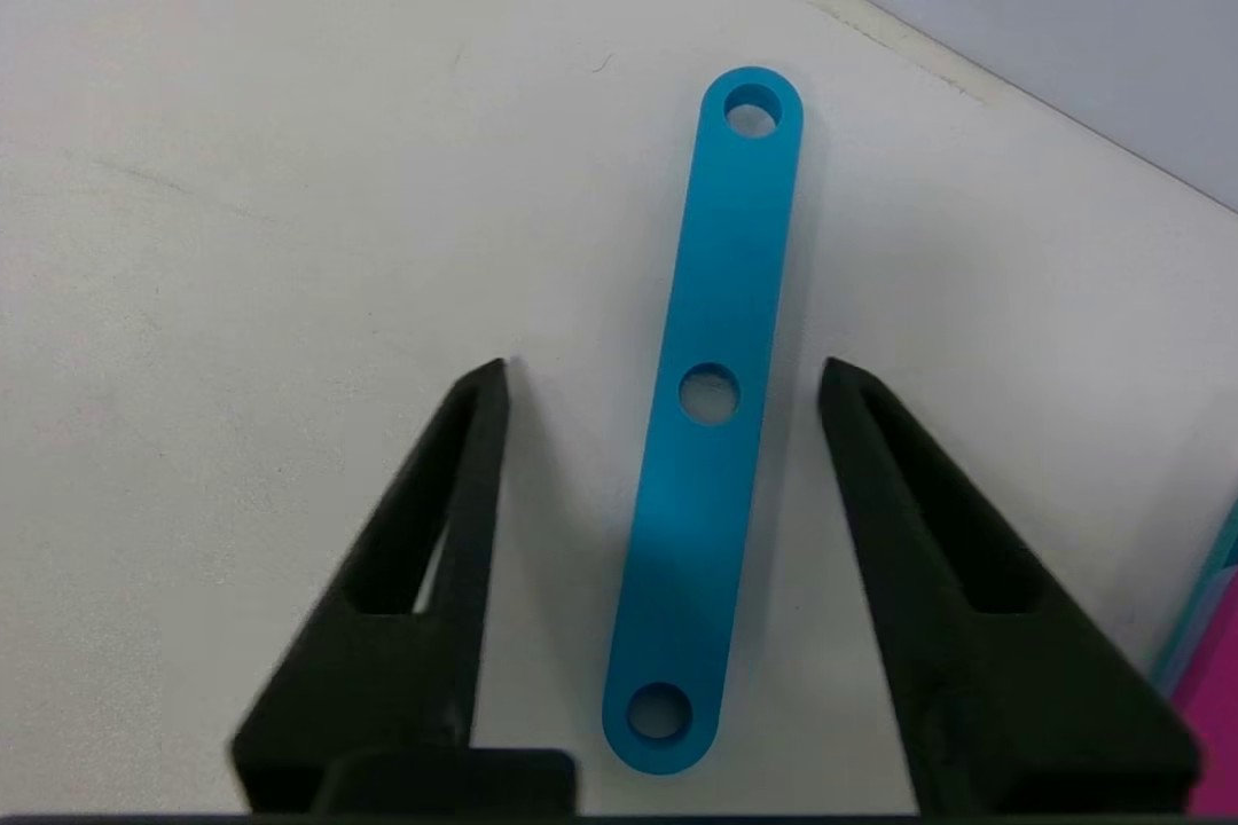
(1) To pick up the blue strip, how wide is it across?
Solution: 18 mm
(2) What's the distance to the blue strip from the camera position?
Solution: 121 mm
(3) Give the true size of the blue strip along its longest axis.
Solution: 118 mm
